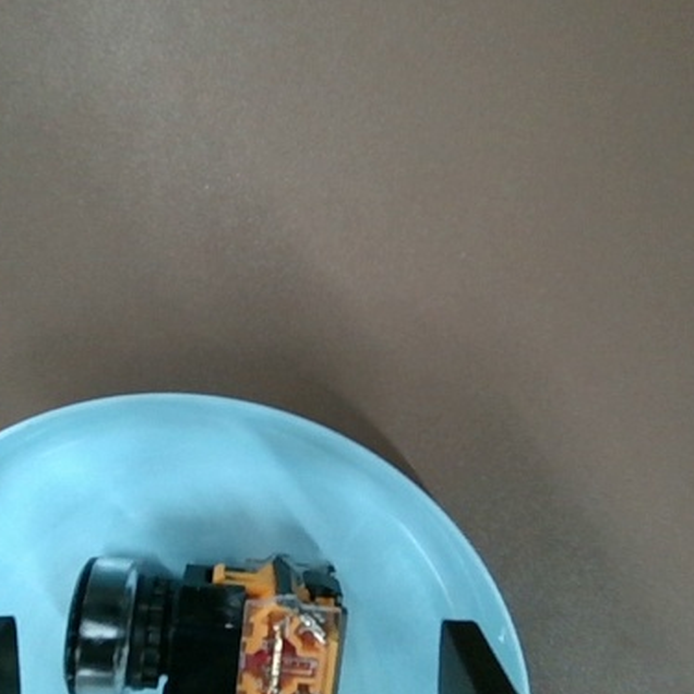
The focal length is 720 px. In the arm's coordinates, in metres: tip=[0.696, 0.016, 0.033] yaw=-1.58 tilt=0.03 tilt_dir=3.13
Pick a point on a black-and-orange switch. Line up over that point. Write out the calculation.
Black-and-orange switch: at (233, 654)
Where the gripper would land: (230, 642)
Offset right in the picture ≈ 0.001 m
Offset up in the picture ≈ -0.003 m
Picture right, in the arm's axes = (cos(yaw), sin(yaw)) = (cos(-1.58), sin(-1.58)) = (-0.009, -1.000)
Picture up, in the arm's axes = (-sin(yaw), cos(yaw)) = (1.000, -0.009)
Move = offset right × picture right + offset up × picture up = 0.001 × (-0.009, -1.000) + (-0.003) × (1.000, -0.009) = (-0.003, -0.001) m
New position = tip + move = (0.696, 0.016) + (-0.003, -0.001) = (0.693, 0.015) m
Length of the move = √((-0.003)² + (-0.001)²) = 0.003 m
Lined up to begin with (within 0.02 m)? 0.003 < 0.02, so yes
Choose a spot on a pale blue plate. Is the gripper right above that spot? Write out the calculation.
Pale blue plate: at (48, 493)
Where the gripper would land: (230, 642)
Offset right in the picture ≈ -0.048 m
Offset up in the picture ≈ 0.033 m
Picture right, in the arm's axes = (cos(yaw), sin(yaw)) = (cos(-1.58), sin(-1.58)) = (-0.009, -1.000)
Picture up, in the arm's axes = (-sin(yaw), cos(yaw)) = (1.000, -0.009)
Move = offset right × picture right + offset up × picture up = -0.048 × (-0.009, -1.000) + 0.033 × (1.000, -0.009) = (0.033, 0.048) m
New position = tip + move = (0.696, 0.016) + (0.033, 0.048) = (0.729, 0.064) m
Length of the move = √(0.033² + 0.048²) = 0.058 m
Lined up (within 0.02 m)? 0.058 ≥ 0.02, so no
